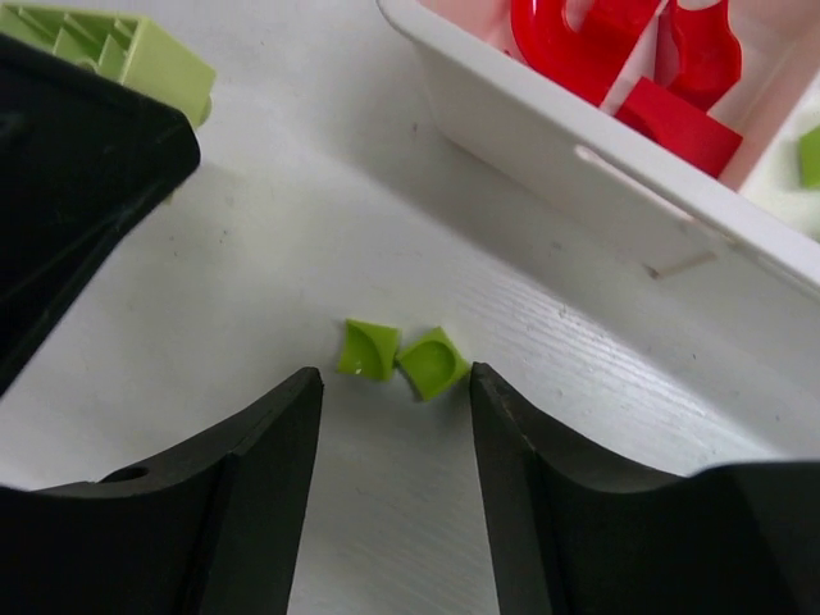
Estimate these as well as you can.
[request] From the camera's view, to which side is the gripper displaced from the glossy lime brick at pixel (123, 48), right or left?
[reply] right
[request] If you read the photo like a line of English text, does the glossy lime brick at pixel (123, 48) come after or before the middle?
[reply] before
